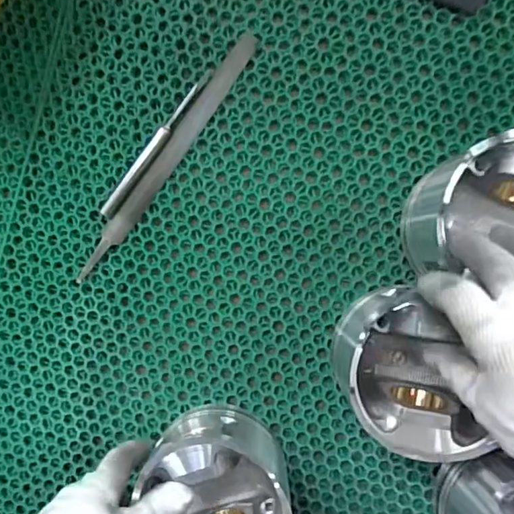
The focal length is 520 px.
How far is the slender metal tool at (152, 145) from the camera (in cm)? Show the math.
Opposite edges: (201, 81), (102, 217)
Physical span parallel to the image plane ≈ 13.9 cm
Span in the image = √((201 - 102)² + (217 - 81)²) = 168 px
Distance = focal length × physical span / span in the image = 520 × 13.9 / 168 = 43.0 cm
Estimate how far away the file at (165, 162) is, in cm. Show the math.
Opposite edges: (251, 33), (77, 277)
Physical span parallel to the image plane ≈ 24.9 cm
Span in the image = √((251 - 77)² + (277 - 33)²) = 300 px
Distance = focal length × physical span / span in the image = 520 × 24.9 / 300 = 43.2 cm
